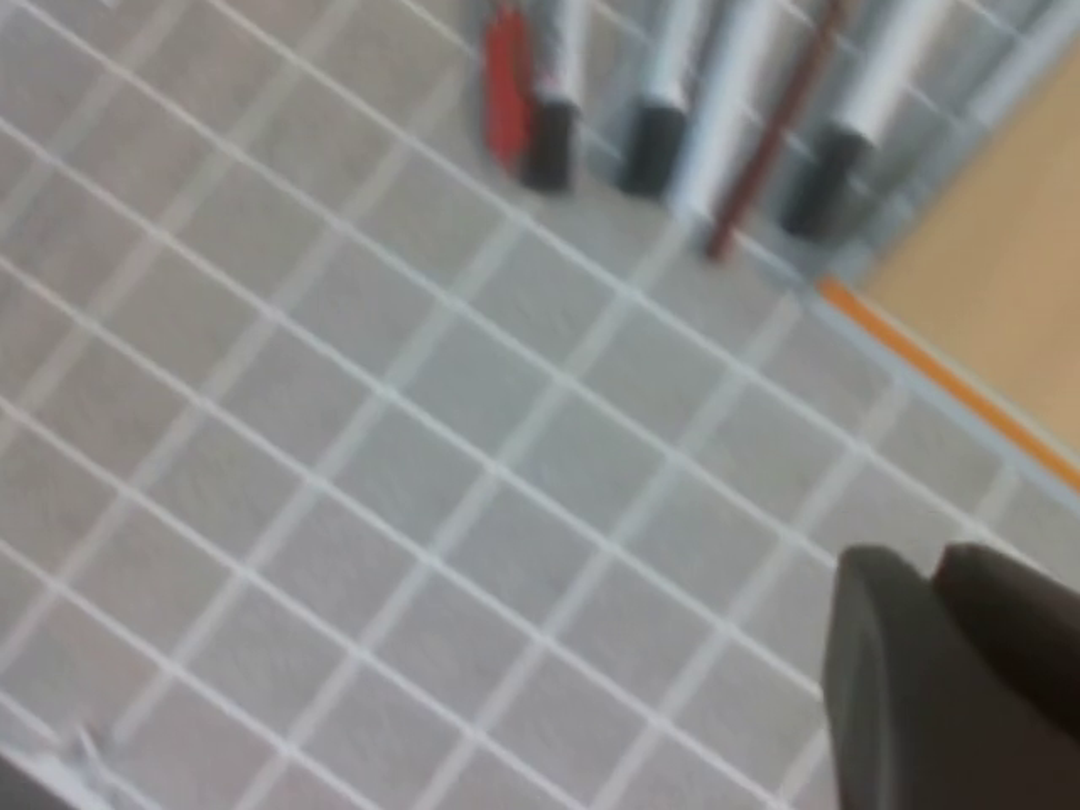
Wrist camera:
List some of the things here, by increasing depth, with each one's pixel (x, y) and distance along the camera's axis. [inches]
1. white marker: [664, 100]; 13.4 in
2. white marker: [550, 157]; 13.5 in
3. white marker: [903, 36]; 13.6 in
4. brown stick: [748, 186]; 13.8 in

